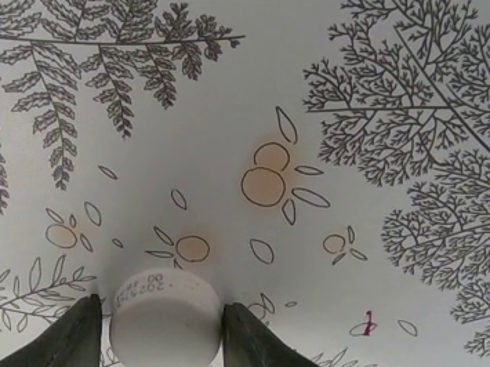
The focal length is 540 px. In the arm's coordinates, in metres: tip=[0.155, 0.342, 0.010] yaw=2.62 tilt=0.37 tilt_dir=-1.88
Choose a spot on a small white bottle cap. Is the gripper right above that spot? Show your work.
Small white bottle cap: at (164, 324)
Going straight down, the gripper lands at: (160, 311)
Error right in the picture ~ 0.003 m
Error up in the picture ~ 0.005 m, after correcting for the viewing angle (in raw pixels, the point is below the landing spot)
Picture right, in the arm's axes = (cos(yaw), sin(yaw)) = (cos(2.62), sin(2.62)) = (-0.867, 0.498)
Picture up, in the arm's axes = (-sin(yaw), cos(yaw)) = (-0.498, -0.867)
Move = error right * picture right + error up * picture up = 0.003 * (-0.867, 0.498) + 0.005 * (-0.498, -0.867) = (-0.005, -0.003) m
Target = tip + move = (0.155, 0.342) + (-0.005, -0.003) = (0.150, 0.339) m
Length of the move = sqrt((-0.005)**2 + (-0.003)**2) = 0.006 m
Lined up (within 0.02 m)? 0.006 < 0.02, so yes
